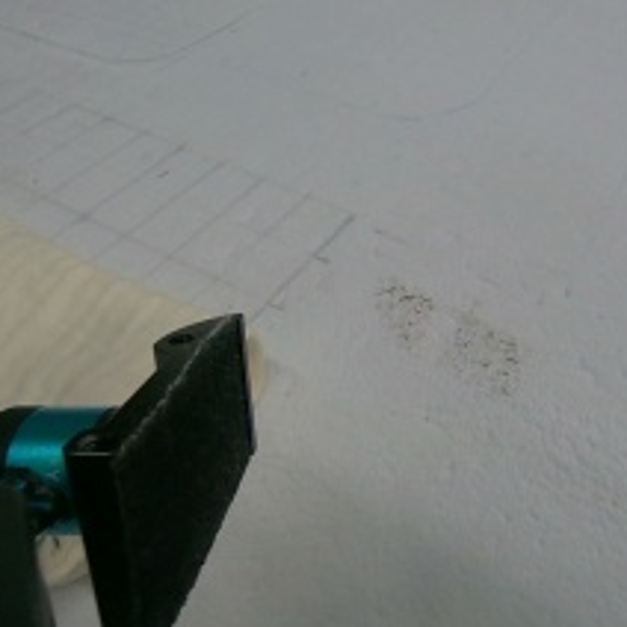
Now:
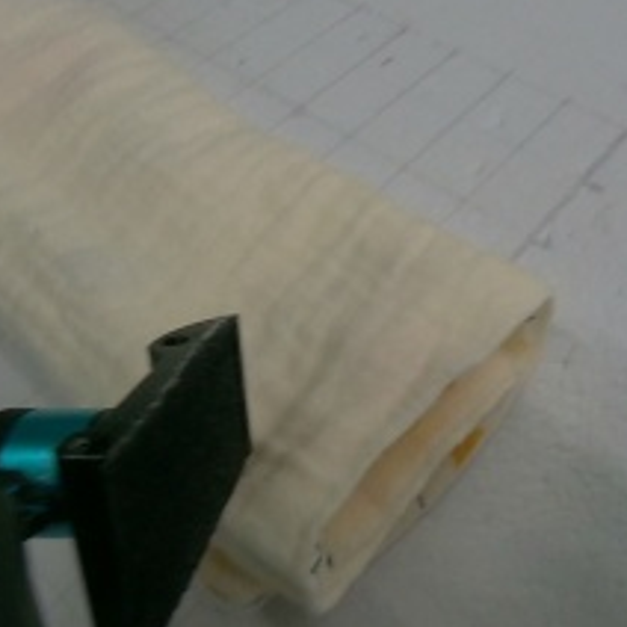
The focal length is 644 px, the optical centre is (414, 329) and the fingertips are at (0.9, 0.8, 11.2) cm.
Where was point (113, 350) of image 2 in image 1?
out of view
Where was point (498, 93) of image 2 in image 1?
[253, 193]
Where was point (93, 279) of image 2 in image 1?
out of view
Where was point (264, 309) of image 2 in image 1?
[20, 372]
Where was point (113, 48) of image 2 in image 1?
out of view
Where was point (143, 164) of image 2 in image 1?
out of view
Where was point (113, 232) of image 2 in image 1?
out of view
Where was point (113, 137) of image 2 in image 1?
out of view
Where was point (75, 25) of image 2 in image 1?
out of view
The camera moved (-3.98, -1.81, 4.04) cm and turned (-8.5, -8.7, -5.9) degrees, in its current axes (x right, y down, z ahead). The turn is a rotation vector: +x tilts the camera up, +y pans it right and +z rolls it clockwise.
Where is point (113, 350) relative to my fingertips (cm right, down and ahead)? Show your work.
In image 1: out of view, so can't triangulate
Depth ≈ 10.1 cm
Right of the camera = (x − centre x) × depth / focal length = (113 − 414) × 10.1 / 644 = -4.7 cm
Down from the camera = (y − centre y) × depth / focal length = (350 − 329) × 10.1 / 644 = 0.3 cm
From the fingertips = (right, down, depth) − fingertips = (-4.7, 0.3, 10.1) − (0.9, 0.8, 11.2) = (-5.6, -0.5, -1.1) cm
Between the fingers? no
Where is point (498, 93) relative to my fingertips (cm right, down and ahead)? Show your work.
In image 1: (253, 193)
Lens distortion: small
Corrected for the turn = (253, 193) rotated by (8.5, 8.7, 5.9) degrees = (369, 83)
Parallax in x = 369 − 498 = -129 px
Pixels from centre = 369 − 414 = -45 px
Depth = (focal length × move right − pixels from centre × move ahead) / parallax = (644 × (-3.98) − (-45) × 4.04) / (-129) = (-2563.12 − (-181.8)) / (-129) = -2381.32 / (-129) = 18.5 cm
Right of the camera = (x − centre x) × depth / focal length = (498 − 414) × 18.5 / 644 = 2.4 cm
Down from the camera = (y − centre y) × depth / focal length = (93 − 329) × 18.5 / 644 = -6.8 cm
From the fingertips = (right, down, depth) − fingertips = (2.4, -6.8, 18.5) − (0.9, 0.8, 11.2) = (1.5, -7.6, 7.3) cm
Between the fingers? no
